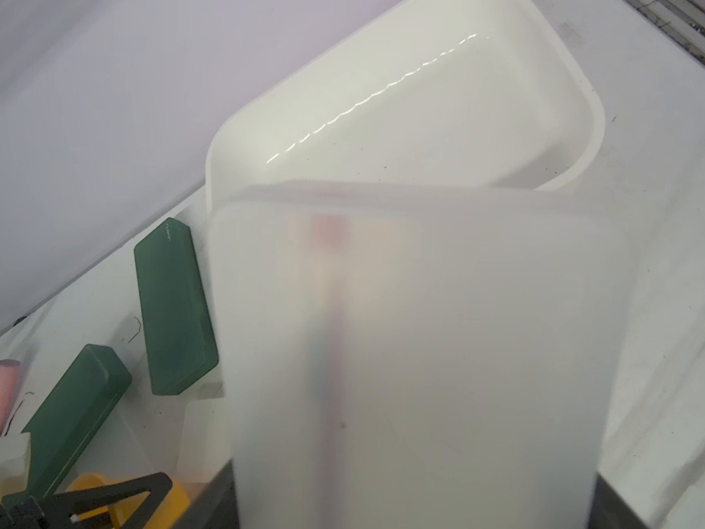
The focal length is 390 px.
Input: Check if point (668, 356) is closer to camera than point (442, 12).
Output: yes
Input: Please report the distance between the lens and point (188, 238). Tell me briefly.
Output: 522 mm, roughly.
Input: In this picture, how far from the camera is point (649, 131)? Answer in a sentence.
Output: The camera is 292 mm from point (649, 131).
Input: Point (373, 114) — depth? Answer in a sentence.
Output: The camera is 439 mm from point (373, 114).
Input: Roughly how far is point (188, 238) from point (373, 114) in the actual scene? Answer in a sentence.
Output: My estimate is 275 mm.
Input: What distance is point (683, 5) from the camera at? Tell me briefly.
Output: About 342 mm from the camera.
Input: What is the depth value of point (170, 2)? Answer in a sentence.
Output: Point (170, 2) sits about 406 mm away.
Input: what is distance between point (668, 356) and point (649, 131)
Tell me briefly.
Output: roughly 171 mm
